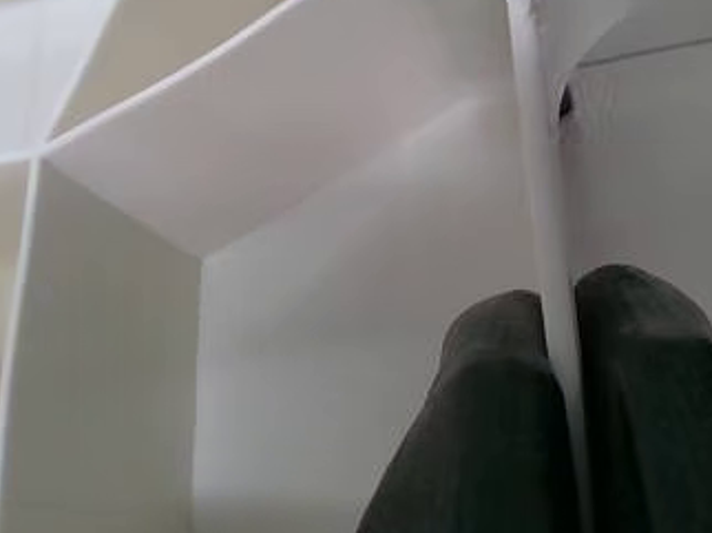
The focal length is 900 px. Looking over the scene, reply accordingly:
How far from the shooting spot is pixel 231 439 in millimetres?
147

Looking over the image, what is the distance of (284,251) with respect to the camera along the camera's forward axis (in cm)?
15.4

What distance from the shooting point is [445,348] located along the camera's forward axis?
80 millimetres

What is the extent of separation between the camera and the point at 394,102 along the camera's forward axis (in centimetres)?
13.4

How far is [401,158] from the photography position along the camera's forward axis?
0.457 ft

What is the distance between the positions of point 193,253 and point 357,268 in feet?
0.102

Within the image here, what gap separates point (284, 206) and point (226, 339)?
24 mm

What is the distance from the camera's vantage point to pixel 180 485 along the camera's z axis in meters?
0.140

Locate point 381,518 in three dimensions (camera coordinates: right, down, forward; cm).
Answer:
(0.2, 1.8, 6.6)

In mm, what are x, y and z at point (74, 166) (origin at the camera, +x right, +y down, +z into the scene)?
(-40, -14, 136)

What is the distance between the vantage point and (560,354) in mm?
76

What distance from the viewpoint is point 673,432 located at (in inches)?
2.47

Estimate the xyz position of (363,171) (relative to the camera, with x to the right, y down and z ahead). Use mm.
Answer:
(2, -15, 145)

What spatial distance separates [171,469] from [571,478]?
0.088m

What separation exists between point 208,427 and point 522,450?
0.303 feet

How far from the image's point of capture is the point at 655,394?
0.066 meters
